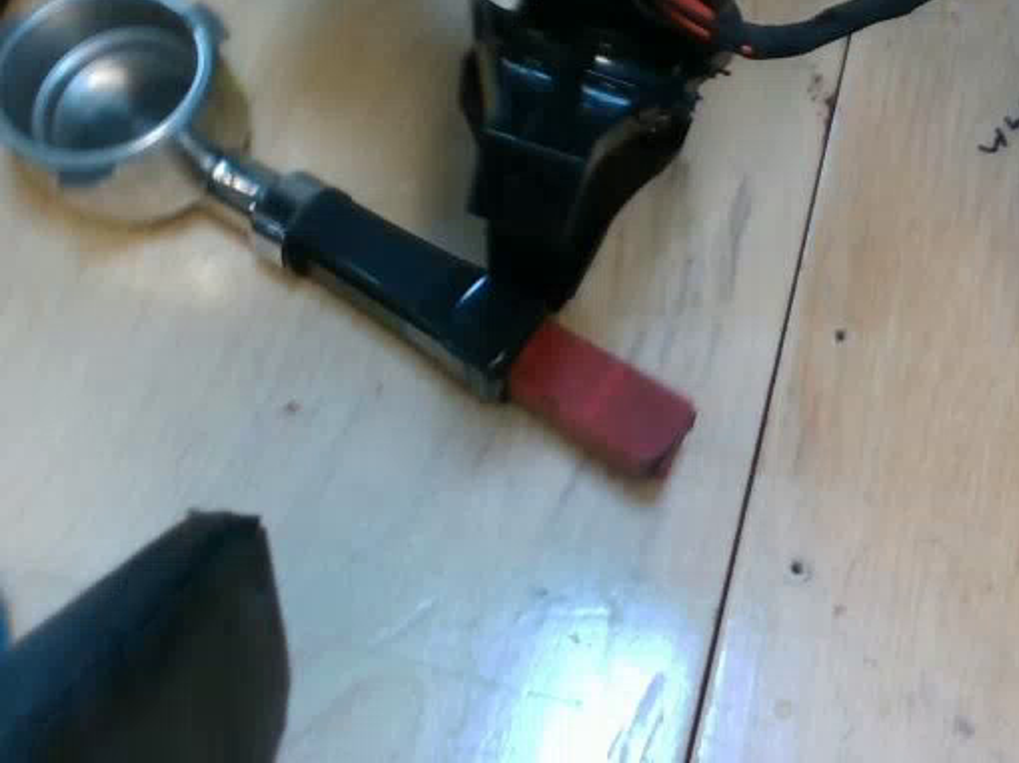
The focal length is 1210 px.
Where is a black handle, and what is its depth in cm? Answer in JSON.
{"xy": [424, 292], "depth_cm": 31.2}
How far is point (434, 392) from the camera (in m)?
0.328
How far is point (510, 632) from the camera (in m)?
0.302
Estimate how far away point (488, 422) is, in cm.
32.6
